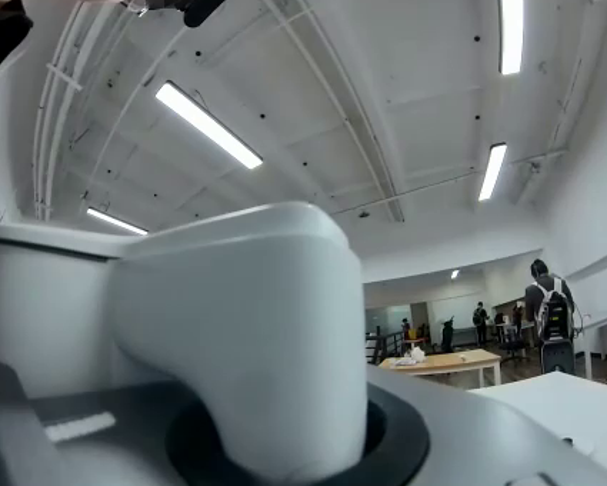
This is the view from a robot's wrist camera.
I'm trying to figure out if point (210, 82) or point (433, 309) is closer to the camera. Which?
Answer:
Point (210, 82)
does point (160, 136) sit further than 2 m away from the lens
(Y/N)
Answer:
Y
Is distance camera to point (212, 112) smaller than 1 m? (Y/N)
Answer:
N
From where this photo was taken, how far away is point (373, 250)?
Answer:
~4.30 m
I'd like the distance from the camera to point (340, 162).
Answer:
~2.95 m
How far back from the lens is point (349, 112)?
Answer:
~2.12 m
